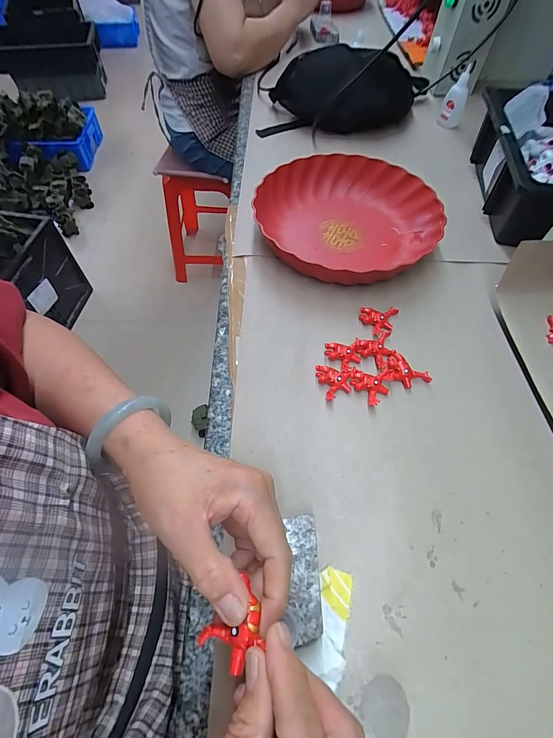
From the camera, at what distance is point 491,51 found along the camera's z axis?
2.373ft

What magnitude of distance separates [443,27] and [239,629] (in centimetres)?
107.4

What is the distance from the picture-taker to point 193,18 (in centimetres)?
81.8

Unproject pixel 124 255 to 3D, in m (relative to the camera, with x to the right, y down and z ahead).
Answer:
(-0.770, -0.571, 1.729)

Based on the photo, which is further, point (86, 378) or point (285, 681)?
point (86, 378)

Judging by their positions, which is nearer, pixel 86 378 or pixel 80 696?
pixel 80 696

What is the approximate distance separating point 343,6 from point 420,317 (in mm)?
1366

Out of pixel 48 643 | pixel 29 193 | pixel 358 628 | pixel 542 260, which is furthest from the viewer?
pixel 29 193

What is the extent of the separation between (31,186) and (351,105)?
1857 millimetres

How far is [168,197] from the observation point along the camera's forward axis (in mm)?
1279

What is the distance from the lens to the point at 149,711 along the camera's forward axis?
0.28 m

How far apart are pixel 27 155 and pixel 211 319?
4.297ft

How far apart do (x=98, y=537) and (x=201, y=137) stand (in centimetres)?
112.4

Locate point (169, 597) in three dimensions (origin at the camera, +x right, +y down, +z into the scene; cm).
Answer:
(-9.6, 20.5, 30.7)

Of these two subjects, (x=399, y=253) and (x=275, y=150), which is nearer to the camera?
(x=399, y=253)

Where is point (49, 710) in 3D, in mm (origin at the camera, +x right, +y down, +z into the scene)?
(-120, 180, 180)

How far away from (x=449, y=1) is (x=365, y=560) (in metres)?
1.01

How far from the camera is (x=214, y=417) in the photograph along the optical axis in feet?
1.16

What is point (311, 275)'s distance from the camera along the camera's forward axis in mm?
422

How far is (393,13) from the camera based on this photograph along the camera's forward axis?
111.6 centimetres

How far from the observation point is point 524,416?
36.1cm

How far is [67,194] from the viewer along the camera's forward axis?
1770 millimetres

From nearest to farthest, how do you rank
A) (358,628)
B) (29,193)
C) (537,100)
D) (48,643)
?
(48,643) → (358,628) → (537,100) → (29,193)
